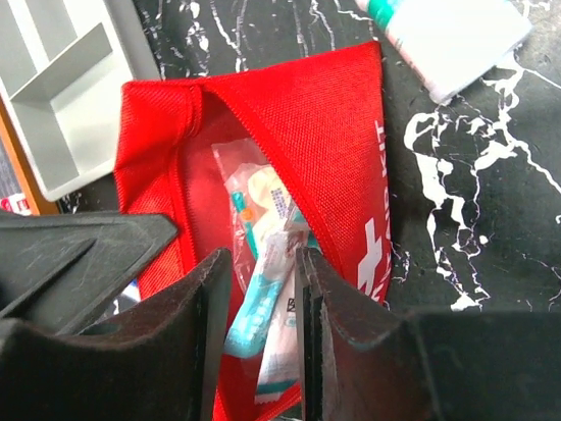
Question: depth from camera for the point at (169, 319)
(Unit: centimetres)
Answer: 7.8 centimetres

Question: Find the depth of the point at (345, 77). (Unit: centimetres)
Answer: 17.6 centimetres

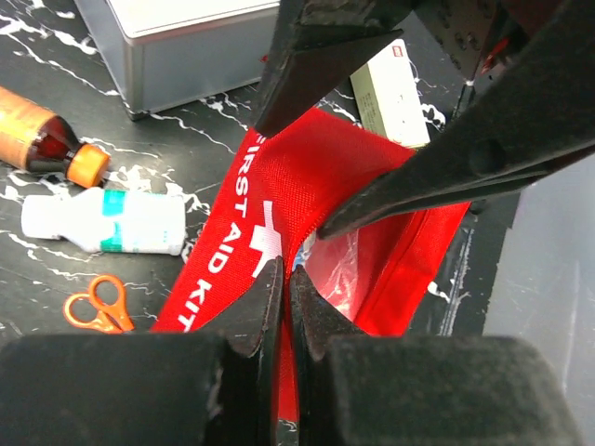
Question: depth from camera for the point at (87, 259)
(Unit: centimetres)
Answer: 27.0 centimetres

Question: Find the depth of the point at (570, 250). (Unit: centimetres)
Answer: 49.0 centimetres

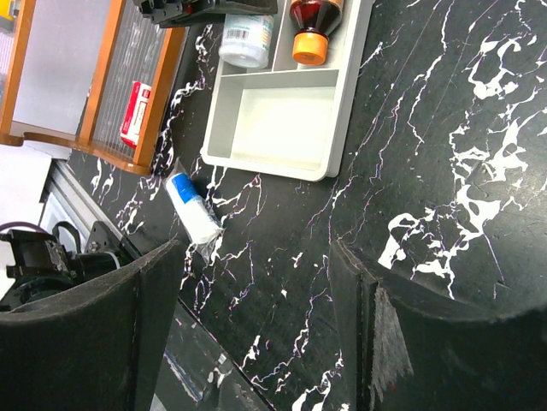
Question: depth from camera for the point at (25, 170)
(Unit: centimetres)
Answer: 61.1 centimetres

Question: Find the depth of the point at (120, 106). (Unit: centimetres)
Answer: 49.5 centimetres

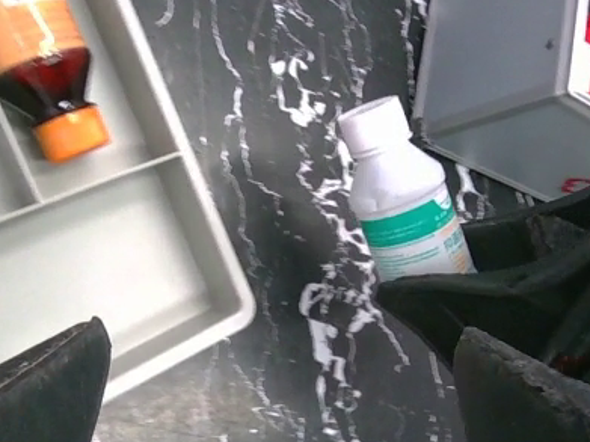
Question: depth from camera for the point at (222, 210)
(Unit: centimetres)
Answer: 32.0 centimetres

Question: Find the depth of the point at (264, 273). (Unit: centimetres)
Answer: 32.9 centimetres

